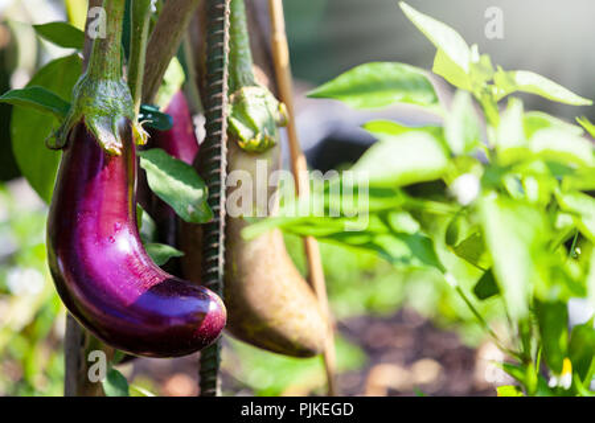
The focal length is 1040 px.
Tell me how far into the scene the purple eggplant at column 119, row 258 sits, measured from the camera.
(1) 24 in (2) 43 in (3) 8 in (4) 14 in
Answer: (1) 24 in
Tell me how far into the scene the eggplant calyx at column 101, row 114 sits, measured from the camera.
(1) 36 in (2) 24 in
Answer: (2) 24 in
Tell me how far into the scene the spot at column 142, row 309 sits, measured from the camera.
(1) 49 in (2) 34 in (3) 17 in (4) 24 in
Answer: (4) 24 in
Tell me how far into the scene the spot at column 259, row 46 sits, measured from the camera.
(1) 33 in (2) 20 in (3) 13 in
Answer: (1) 33 in
Tell me how far into the scene the spot at column 541, row 265 sits, measured from the camera.
(1) 35 in (2) 19 in (3) 66 in (4) 123 in
Answer: (2) 19 in
